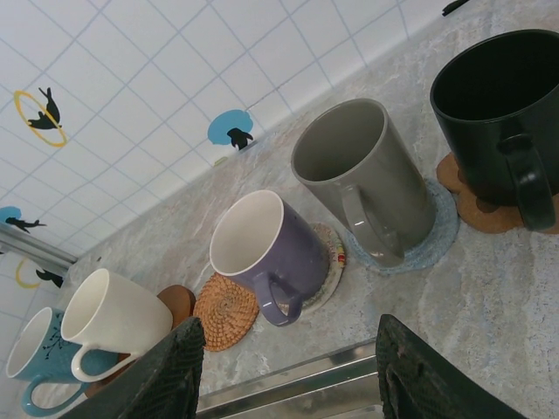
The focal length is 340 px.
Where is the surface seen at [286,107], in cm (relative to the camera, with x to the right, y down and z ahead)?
(0.5, -17.4, 58.3)

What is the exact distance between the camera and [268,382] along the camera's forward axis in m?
0.305

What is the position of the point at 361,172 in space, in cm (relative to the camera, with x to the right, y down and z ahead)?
(5.1, -2.5, 22.5)

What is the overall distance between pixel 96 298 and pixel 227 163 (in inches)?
11.62

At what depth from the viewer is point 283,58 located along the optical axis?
52.0 centimetres

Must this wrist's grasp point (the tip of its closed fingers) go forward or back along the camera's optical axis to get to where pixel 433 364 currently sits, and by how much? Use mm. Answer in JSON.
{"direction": "back", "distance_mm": 29}

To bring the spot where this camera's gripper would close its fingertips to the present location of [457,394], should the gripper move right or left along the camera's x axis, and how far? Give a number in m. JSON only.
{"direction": "right", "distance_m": 0.027}

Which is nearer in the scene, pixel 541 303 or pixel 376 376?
pixel 541 303

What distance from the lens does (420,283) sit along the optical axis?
0.280m

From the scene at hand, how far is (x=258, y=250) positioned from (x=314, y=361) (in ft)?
0.385

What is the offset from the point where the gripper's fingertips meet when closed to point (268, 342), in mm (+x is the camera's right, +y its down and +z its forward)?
(-16, 97, 245)

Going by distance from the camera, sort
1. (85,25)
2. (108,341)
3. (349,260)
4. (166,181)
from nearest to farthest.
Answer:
(349,260)
(108,341)
(85,25)
(166,181)

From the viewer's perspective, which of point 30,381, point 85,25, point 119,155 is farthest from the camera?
point 119,155

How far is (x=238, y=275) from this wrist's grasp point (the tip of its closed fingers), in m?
0.188

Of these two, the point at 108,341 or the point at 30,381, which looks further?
the point at 30,381

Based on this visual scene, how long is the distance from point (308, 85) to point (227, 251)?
34.8cm

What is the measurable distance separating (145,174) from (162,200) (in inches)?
2.98

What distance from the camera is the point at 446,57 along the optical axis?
40.6 cm

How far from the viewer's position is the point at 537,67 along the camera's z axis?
0.225m

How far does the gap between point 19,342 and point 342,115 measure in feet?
1.573

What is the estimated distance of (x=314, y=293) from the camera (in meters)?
0.327

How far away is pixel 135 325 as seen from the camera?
380 millimetres

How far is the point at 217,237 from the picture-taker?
328 millimetres

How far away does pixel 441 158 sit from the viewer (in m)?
0.333

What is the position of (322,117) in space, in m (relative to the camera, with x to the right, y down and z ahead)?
(0.032, -0.075, 0.277)

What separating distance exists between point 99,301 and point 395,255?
0.360 m

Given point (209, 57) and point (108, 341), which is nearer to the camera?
point (108, 341)
